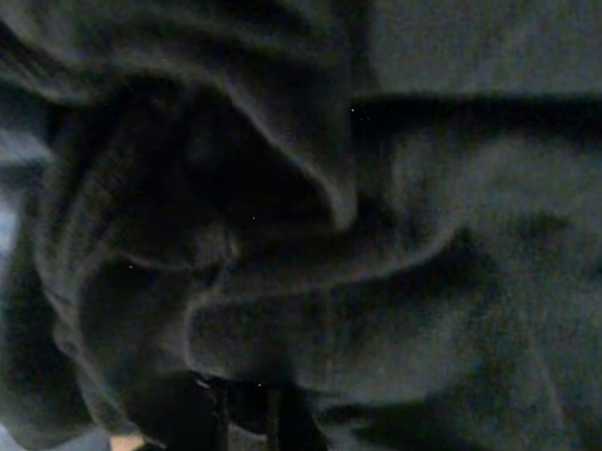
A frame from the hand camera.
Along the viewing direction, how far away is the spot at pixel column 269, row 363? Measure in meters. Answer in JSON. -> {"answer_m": 0.091}
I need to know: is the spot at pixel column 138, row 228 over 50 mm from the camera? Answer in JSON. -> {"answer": true}
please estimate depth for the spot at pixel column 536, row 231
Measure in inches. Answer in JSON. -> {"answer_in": 3.7}
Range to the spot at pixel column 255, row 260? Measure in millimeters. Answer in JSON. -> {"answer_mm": 85}
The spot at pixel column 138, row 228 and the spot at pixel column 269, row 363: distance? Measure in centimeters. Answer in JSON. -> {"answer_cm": 3.6}
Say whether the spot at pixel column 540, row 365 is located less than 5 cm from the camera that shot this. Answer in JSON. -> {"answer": false}
